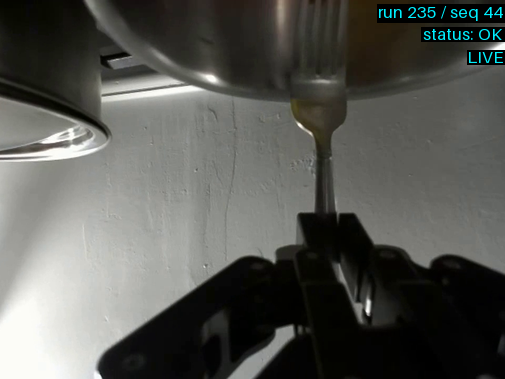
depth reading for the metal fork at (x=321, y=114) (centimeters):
17.5
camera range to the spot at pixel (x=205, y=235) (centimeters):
43.3
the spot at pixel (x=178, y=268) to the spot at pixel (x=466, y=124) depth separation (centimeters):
9.0
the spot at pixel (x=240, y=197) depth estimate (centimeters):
42.2
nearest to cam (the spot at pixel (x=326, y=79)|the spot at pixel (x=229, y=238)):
spot at pixel (x=326, y=79)
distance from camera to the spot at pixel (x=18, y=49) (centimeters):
13.8
